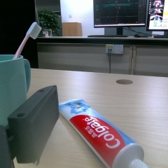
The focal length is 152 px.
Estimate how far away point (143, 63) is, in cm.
141.3
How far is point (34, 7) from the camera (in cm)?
146.0
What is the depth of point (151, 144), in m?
0.193
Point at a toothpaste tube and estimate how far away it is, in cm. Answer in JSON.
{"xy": [99, 134], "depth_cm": 16.5}
